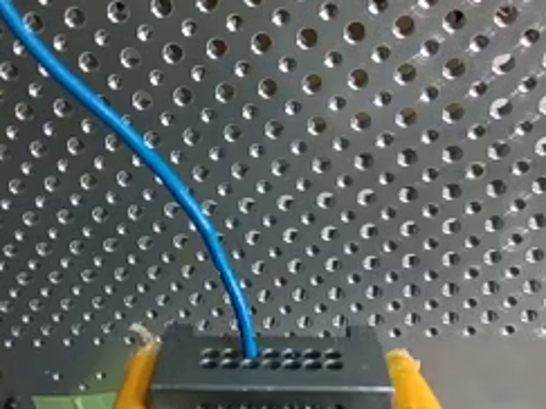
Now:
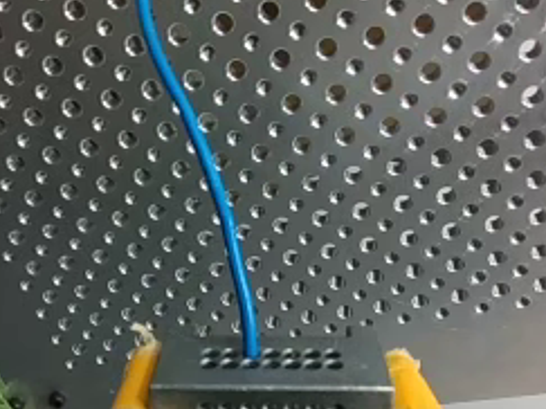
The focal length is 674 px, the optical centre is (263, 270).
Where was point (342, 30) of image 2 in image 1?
[284, 74]
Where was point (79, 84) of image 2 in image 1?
[33, 91]
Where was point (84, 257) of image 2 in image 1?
[28, 247]
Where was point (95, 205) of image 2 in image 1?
[41, 202]
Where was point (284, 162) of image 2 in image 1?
[223, 184]
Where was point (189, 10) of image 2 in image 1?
[143, 37]
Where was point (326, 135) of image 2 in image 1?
[263, 165]
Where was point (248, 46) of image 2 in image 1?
[196, 76]
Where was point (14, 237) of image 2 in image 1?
out of view
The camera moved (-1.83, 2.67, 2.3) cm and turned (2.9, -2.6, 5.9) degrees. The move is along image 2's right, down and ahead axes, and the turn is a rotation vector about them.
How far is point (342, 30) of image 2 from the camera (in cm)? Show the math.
Match in image 1: (284, 74)
Lens distortion: small
Corrected for the turn = (284, 74) rotated by (-2.9, 2.6, -5.9) degrees = (296, 107)
Parallax in y = 107 - 30 = 77 px
Pixels from centre = 107 - 270 = -163 px
Depth = (focal length * move down - pixels from centre * move ahead) / parallax = (674 * 2.67 - (-163) * 2.3) / 77 = (1799.58 - (-374.9)) / 77 = 2174.48 / 77 = 28.2 cm
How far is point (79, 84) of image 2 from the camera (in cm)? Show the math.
Match in image 1: (33, 91)
Lens distortion: small
Corrected for the turn = (33, 91) rotated by (-2.9, 2.6, -5.9) degrees = (54, 152)
Parallax in y = 152 - 84 = 68 px
Pixels from centre = 152 - 270 = -118 px
Depth = (focal length * move down - pixels from centre * move ahead) / parallax = (674 * 2.67 - (-118) * 2.3) / 68 = (1799.58 - (-271.4)) / 68 = 2070.98 / 68 = 30.5 cm
